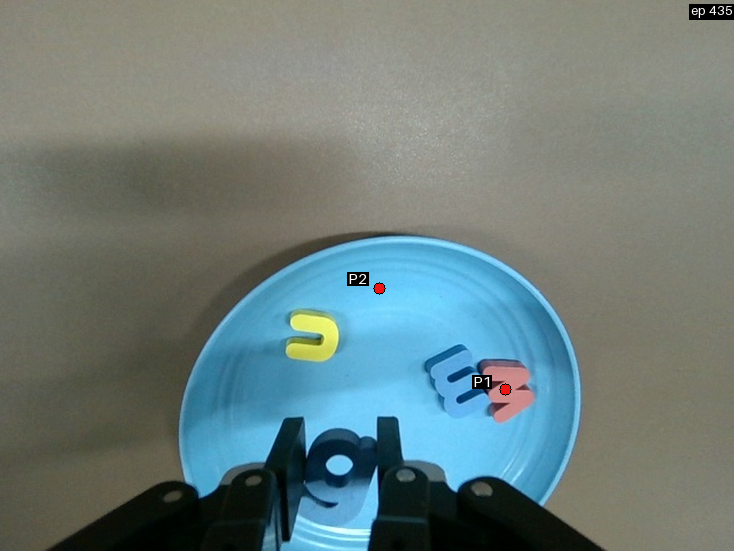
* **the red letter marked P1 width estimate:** 2.3 cm
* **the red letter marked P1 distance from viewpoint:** 23.5 cm
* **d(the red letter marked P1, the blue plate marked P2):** 8.8 cm
